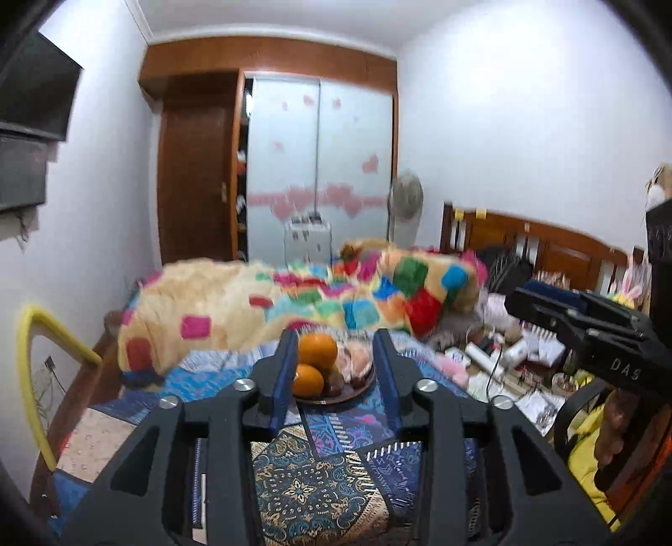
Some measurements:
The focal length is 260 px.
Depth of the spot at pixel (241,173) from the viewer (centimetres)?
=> 199.5
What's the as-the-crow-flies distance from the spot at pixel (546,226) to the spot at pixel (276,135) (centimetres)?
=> 212.0
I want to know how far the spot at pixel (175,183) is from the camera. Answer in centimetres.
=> 224.7
